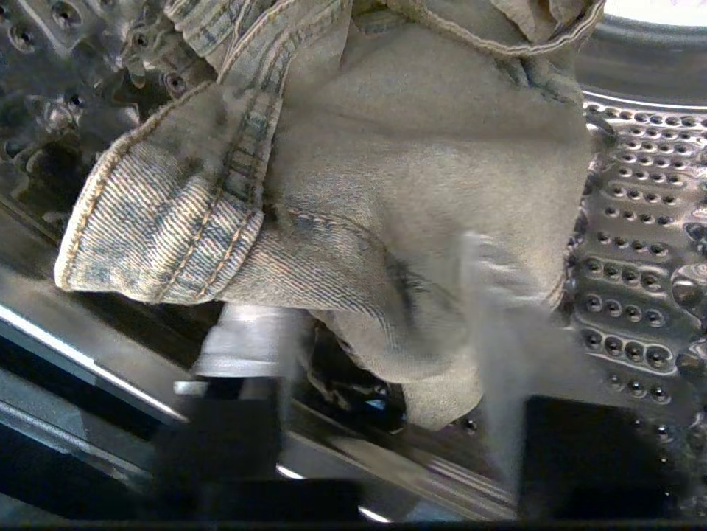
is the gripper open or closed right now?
The gripper is open, with its two fingers spread apart.
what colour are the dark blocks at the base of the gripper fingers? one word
Black
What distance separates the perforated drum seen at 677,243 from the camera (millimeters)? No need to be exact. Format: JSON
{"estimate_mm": 303}
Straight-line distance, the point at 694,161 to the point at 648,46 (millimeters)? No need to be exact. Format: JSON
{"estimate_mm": 94}
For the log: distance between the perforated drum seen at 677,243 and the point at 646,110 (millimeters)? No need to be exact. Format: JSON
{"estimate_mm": 125}
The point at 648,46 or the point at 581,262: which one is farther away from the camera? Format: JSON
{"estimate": "point at 648,46"}
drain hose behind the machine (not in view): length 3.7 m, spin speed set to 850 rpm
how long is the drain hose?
3.7 m
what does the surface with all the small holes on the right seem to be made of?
It looks like shiny metal, probably stainless steel.
